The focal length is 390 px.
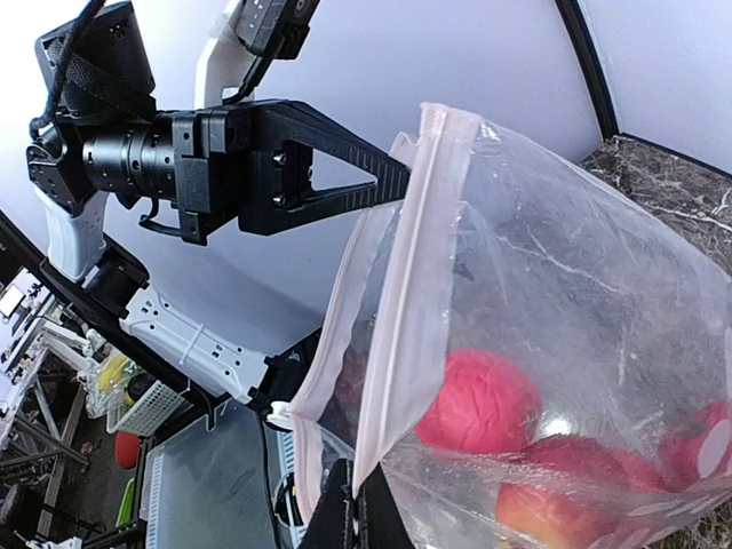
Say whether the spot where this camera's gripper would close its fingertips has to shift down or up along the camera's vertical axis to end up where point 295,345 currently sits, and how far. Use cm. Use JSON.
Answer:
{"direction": "down", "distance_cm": 8.5}

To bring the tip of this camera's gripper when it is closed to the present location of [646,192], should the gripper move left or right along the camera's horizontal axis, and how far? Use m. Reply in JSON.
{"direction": "right", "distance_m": 0.461}

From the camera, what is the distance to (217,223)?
7.42 inches

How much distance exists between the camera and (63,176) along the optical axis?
20.9cm

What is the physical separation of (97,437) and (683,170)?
12.880ft

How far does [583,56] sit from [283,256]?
671 millimetres

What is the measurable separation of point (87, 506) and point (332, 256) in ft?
9.689

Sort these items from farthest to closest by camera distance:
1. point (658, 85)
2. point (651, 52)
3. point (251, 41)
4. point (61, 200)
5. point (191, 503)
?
point (191, 503)
point (658, 85)
point (651, 52)
point (61, 200)
point (251, 41)

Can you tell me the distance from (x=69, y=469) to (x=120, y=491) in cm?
103.1

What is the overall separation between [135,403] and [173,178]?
736mm

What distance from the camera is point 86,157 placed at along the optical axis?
0.206m

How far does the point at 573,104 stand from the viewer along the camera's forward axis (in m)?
0.620

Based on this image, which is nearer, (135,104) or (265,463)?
(135,104)

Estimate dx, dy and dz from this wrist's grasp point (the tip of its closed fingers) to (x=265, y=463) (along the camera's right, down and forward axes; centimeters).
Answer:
(-14.4, 25.0, 47.6)

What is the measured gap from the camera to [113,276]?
1.347 feet

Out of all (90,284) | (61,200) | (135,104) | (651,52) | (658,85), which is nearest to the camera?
(135,104)

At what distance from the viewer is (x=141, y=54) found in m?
0.175

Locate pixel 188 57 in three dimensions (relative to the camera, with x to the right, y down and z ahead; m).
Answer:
(-0.232, -0.302, 0.453)

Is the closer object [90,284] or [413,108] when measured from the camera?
[90,284]

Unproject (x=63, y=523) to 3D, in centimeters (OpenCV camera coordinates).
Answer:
(-207.9, 176.5, 185.4)

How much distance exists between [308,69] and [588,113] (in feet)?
1.788

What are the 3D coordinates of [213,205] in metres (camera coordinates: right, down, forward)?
(-0.066, -0.032, 0.172)

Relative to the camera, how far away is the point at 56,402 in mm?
2826

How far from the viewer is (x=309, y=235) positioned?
0.637m

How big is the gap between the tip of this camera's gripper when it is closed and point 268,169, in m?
0.142

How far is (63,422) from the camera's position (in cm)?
271.0

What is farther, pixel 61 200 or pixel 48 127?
pixel 61 200
